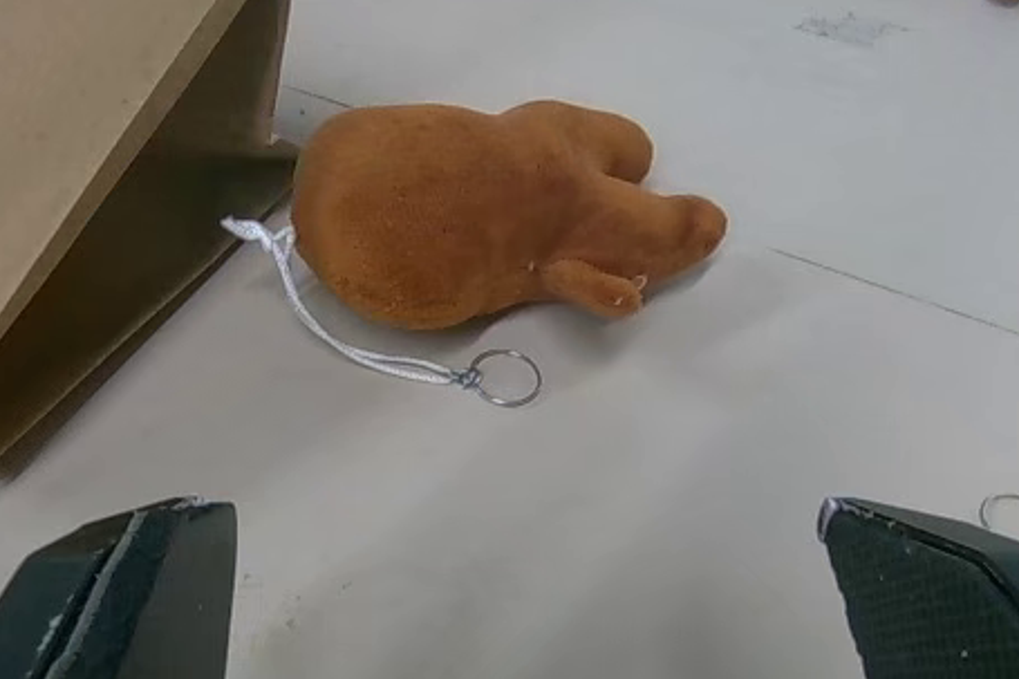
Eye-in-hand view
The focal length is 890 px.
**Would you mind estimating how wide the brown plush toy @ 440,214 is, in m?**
about 0.047 m

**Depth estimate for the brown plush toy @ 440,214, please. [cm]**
about 20.5 cm

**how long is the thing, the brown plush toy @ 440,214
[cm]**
about 11.2 cm

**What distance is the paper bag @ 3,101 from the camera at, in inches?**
about 7.5 in

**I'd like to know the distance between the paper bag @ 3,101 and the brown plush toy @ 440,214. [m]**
about 0.098 m

